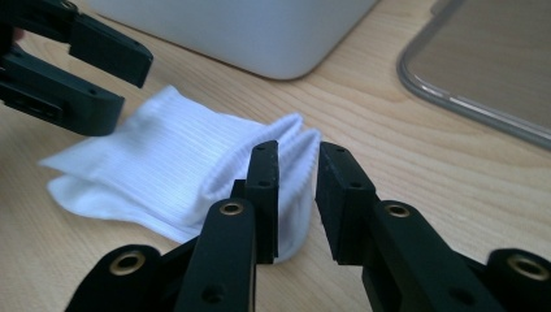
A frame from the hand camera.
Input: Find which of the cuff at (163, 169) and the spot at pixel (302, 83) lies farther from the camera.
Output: the spot at pixel (302, 83)
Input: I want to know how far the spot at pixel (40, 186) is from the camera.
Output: 18.7 centimeters
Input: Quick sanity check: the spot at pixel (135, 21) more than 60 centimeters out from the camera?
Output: no
